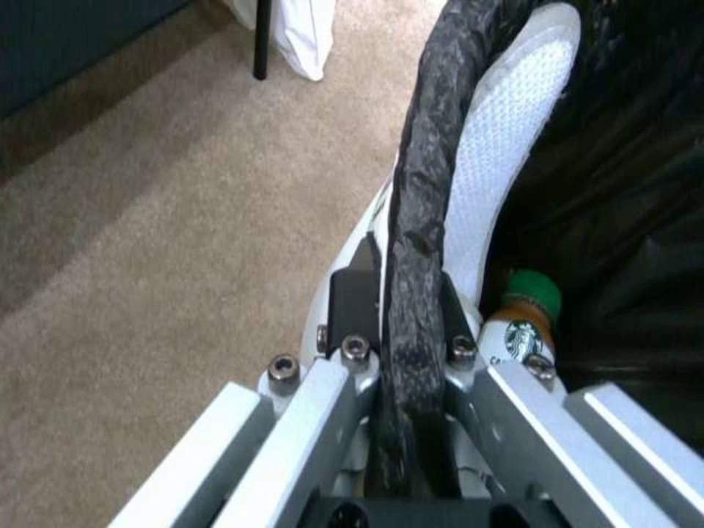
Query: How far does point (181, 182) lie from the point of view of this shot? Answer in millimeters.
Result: Around 539 mm.
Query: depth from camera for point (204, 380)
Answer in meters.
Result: Around 0.437 m.
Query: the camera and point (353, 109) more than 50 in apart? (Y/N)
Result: N.
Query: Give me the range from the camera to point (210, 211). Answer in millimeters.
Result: Around 533 mm.
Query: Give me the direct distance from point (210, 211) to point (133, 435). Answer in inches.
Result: Around 9.7 in.
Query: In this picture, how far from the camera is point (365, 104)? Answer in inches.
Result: Around 29.5 in.
